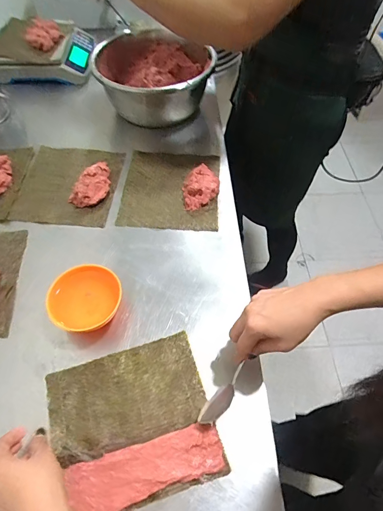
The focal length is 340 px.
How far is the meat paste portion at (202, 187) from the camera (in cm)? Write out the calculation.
Edge pixels: (199, 164), (199, 209)
Actual size ≈ 8.5 cm
Size in pixels = 209 - 164 = 45 px
Distance from the camera = focal length × actual size / size in pixels = 340 × 8.5 / 45 = 64.2 cm
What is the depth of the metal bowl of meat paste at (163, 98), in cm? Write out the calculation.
Edge pixels: (90, 65), (215, 65)
Actual size ≈ 29.0 cm
Size in pixels = 215 - 90 = 125 px
Distance from the camera = focal length × actual size / size in pixels = 340 × 29.0 / 125 = 78.9 cm
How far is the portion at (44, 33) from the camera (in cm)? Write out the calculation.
Edge pixels: (30, 23), (59, 42)
Actual size ≈ 9.0 cm
Size in pixels = √((59 - 30)² + (42 - 23)²) = 35 px
Distance from the camera = focal length × actual size / size in pixels = 340 × 9.0 / 35 = 87.4 cm
